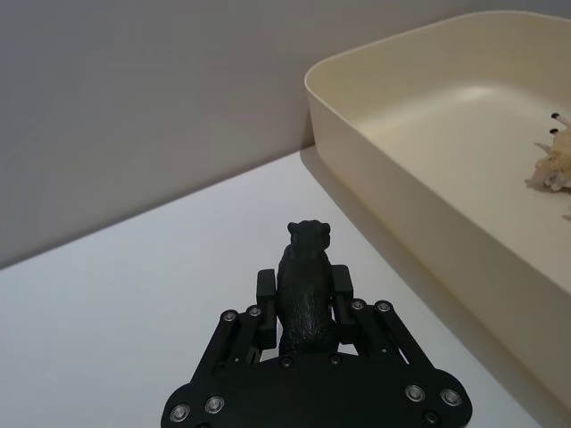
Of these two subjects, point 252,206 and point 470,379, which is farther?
point 252,206

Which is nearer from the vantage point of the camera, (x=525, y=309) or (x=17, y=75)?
(x=525, y=309)

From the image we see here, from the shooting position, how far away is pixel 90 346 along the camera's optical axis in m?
0.221

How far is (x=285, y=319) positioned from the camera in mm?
151

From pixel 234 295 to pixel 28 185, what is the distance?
17.0 centimetres

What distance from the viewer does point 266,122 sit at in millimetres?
321

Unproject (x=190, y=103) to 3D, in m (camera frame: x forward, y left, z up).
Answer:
(0.277, 0.076, 0.083)

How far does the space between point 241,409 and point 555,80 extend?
393mm

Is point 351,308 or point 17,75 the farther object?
point 17,75

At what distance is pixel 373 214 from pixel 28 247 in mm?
276

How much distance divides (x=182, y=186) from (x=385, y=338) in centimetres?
23.3

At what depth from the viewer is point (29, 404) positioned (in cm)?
19.9

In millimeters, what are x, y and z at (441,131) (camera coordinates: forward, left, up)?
(347, -153, 76)

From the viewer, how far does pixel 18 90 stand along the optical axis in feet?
0.712

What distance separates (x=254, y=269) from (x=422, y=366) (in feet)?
0.514

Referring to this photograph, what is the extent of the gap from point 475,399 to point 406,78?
291 millimetres

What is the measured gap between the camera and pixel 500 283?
0.165 metres

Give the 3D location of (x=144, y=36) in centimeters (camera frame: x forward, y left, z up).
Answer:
(23.4, 9.5, 11.6)

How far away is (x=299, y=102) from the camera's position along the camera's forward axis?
1.068 ft

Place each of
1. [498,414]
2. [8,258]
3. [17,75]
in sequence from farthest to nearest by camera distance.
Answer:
[8,258] → [17,75] → [498,414]

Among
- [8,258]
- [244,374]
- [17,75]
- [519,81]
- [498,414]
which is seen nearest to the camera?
[244,374]

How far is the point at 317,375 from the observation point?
0.365 ft

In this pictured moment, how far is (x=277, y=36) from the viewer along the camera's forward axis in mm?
279
